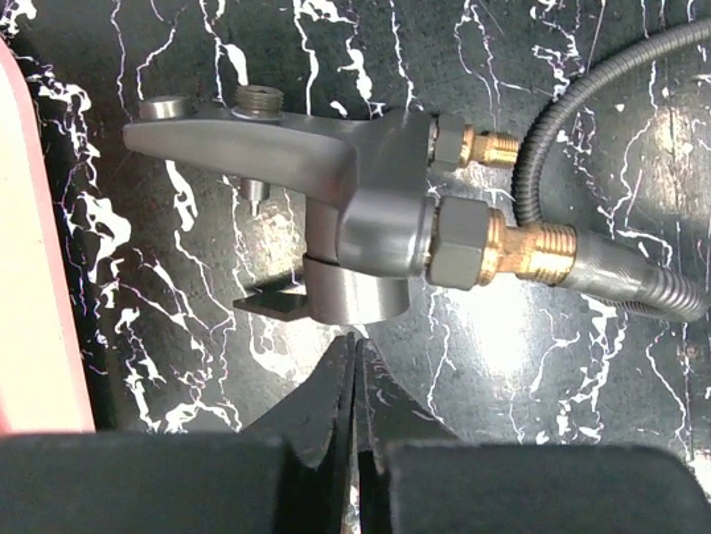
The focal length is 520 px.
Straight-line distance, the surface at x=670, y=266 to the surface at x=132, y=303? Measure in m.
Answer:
About 0.349 meters.
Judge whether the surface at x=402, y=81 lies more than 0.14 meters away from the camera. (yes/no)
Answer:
Yes.
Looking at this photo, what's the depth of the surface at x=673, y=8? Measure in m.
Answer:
About 0.289 meters.
